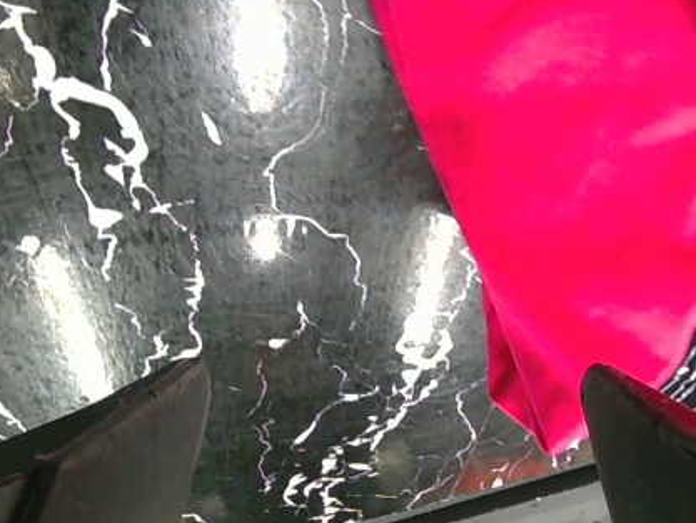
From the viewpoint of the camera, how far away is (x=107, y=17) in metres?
0.145

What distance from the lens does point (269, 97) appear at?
6.61 inches

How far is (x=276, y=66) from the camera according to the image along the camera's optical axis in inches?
6.39

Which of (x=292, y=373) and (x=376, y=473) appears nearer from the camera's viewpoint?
(x=292, y=373)

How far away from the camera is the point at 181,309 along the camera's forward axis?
215mm

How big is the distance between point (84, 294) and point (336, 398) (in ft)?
0.393

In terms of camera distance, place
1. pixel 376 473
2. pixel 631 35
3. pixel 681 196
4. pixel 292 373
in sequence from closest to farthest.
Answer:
1. pixel 631 35
2. pixel 681 196
3. pixel 292 373
4. pixel 376 473

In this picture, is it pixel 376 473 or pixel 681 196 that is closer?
pixel 681 196

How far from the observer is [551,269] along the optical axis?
0.171 m

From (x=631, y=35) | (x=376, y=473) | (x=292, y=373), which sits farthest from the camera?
(x=376, y=473)

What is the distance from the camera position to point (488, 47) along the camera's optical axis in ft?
0.485

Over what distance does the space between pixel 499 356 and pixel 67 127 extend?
0.450ft

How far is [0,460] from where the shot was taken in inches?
3.52

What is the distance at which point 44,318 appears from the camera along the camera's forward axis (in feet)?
0.663

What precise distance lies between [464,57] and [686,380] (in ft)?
1.022

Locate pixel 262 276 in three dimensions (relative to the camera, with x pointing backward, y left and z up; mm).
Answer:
(-214, 27, -5)

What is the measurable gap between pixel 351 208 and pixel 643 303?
90 millimetres

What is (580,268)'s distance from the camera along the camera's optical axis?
0.559ft

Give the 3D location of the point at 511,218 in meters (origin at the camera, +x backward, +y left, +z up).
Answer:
(-0.170, -0.043, 0.011)

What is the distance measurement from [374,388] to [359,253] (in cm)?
8.7

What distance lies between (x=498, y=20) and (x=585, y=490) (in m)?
0.425

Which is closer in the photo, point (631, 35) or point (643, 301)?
point (631, 35)

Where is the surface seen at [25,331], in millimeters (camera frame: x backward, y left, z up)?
(-204, 97, -21)
